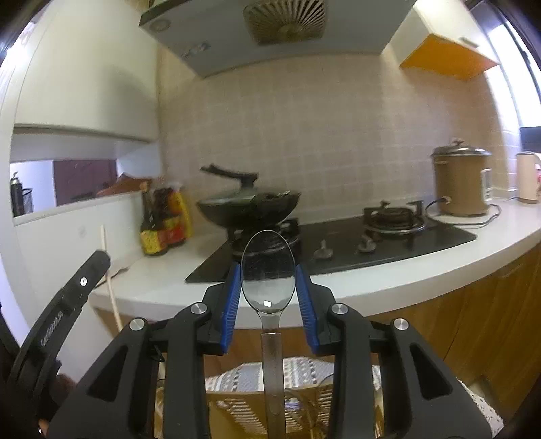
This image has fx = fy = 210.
**Question:** How far does the patterned cloth at 294,371 lie from the point of view of this shot? Answer in a sentence.
**Answer:** The depth at the patterned cloth at 294,371 is 26.4 cm.

**Question:** stove visible? (Y/N)
**Answer:** Y

**Question:** i need the depth for the surface at 329,122
Answer in a sentence.
**Answer:** The surface at 329,122 sits 78.5 cm from the camera.

